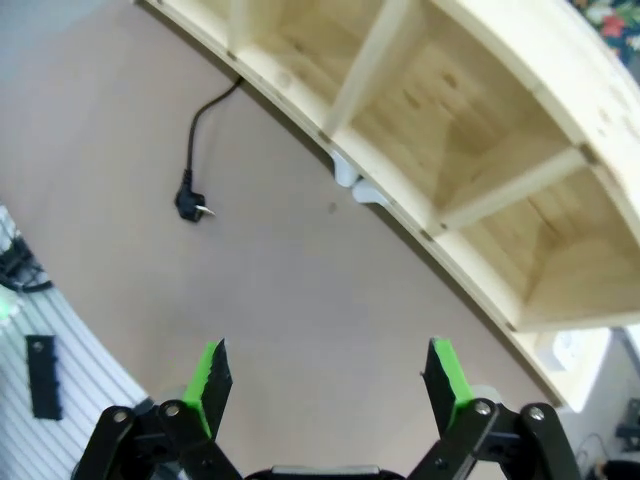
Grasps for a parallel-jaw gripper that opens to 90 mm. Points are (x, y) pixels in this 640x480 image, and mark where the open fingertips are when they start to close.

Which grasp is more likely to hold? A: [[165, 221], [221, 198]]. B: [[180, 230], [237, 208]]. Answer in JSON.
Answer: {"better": "A", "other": "slips"}

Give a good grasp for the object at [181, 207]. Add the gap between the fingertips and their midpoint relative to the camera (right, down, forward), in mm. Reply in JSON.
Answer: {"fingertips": [[169, 208], [207, 190]], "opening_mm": 58, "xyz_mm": [-177, -66, 458]}

